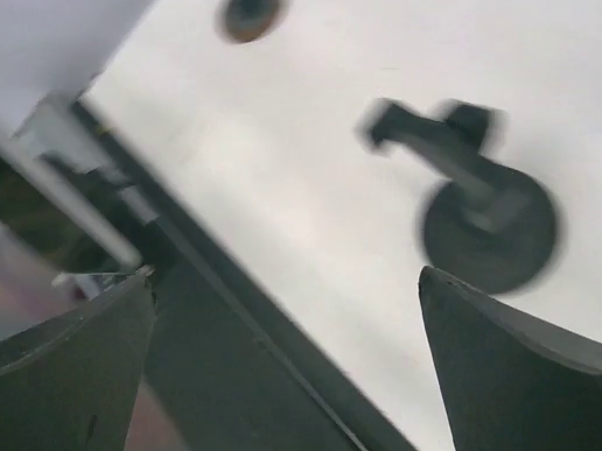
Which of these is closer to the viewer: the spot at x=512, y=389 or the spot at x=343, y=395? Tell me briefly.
The nearer one is the spot at x=512, y=389.
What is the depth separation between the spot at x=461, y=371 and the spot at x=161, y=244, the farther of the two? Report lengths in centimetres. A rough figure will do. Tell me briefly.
Around 41 cm deeper.
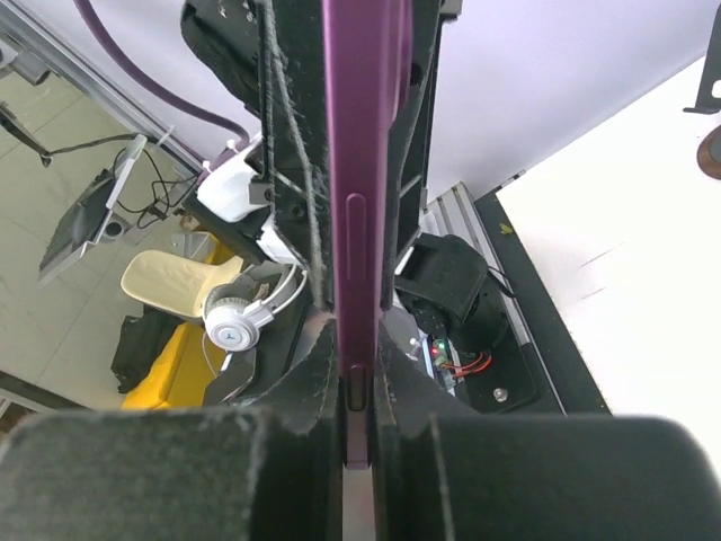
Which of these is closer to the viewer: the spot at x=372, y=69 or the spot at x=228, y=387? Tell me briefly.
The nearer one is the spot at x=372, y=69.
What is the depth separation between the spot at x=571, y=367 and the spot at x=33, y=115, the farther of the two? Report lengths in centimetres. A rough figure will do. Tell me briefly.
Around 228 cm deeper.
